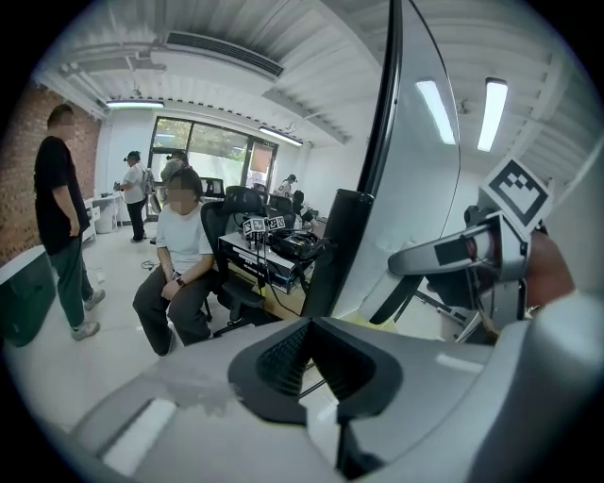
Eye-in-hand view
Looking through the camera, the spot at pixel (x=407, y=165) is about 15.9 centimetres away.
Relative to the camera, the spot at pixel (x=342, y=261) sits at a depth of 15.2 centimetres.
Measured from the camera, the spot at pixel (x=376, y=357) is 4.8 centimetres away.
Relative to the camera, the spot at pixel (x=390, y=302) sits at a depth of 13.6 centimetres.
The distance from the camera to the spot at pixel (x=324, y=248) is 14.9 centimetres.
